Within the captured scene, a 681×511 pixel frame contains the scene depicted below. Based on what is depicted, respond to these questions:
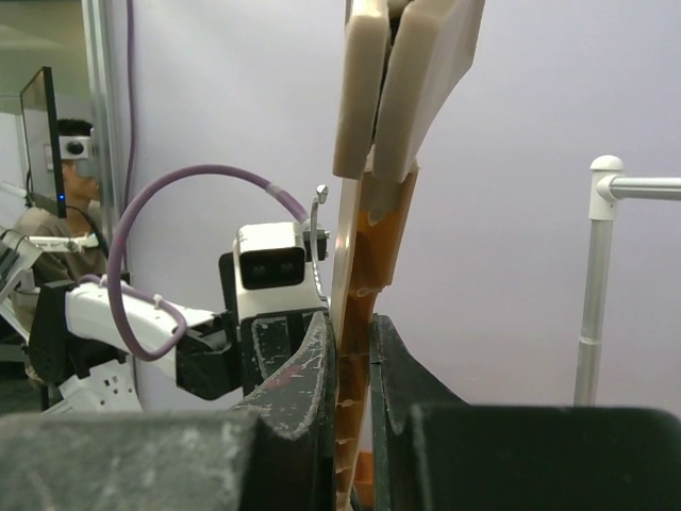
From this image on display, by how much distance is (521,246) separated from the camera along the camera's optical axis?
0.711 m

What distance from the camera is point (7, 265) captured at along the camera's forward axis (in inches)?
30.30

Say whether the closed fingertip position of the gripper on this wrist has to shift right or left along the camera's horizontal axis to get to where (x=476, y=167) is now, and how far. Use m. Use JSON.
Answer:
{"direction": "right", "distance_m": 0.205}

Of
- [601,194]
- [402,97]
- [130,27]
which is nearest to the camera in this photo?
[402,97]

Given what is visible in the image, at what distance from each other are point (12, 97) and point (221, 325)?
137.85 inches

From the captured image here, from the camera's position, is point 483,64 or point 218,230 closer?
point 483,64

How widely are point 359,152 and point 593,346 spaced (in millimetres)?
469

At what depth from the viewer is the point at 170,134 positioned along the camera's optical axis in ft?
2.629

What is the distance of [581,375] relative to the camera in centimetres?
47.2

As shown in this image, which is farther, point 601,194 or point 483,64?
point 483,64

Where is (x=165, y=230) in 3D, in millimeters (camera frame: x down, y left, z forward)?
(-44, 307, 836)

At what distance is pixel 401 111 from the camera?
83 mm

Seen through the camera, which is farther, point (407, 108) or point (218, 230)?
point (218, 230)

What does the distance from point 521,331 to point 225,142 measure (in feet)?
1.914

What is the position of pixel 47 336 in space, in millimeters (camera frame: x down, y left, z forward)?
(92, 331, 543)

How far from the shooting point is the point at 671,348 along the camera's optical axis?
69.0 cm

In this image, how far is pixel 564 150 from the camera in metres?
0.671

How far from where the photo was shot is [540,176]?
68.6 centimetres

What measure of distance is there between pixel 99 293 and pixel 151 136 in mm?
386

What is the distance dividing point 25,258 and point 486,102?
76.6cm

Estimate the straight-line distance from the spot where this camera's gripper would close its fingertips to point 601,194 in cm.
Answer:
39.2

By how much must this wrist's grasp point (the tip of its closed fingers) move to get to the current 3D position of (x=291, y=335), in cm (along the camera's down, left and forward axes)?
(3.0, 3.9, 15.2)

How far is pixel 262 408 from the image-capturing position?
0.077 m

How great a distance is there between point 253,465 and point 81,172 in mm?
914

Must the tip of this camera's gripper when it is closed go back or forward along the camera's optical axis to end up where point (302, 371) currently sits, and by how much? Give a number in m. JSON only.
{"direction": "back", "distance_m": 0.054}

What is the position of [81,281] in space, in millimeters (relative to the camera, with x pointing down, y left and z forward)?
(29, 290, 538)

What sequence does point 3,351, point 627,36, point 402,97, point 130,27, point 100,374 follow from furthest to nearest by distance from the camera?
point 3,351
point 130,27
point 627,36
point 100,374
point 402,97
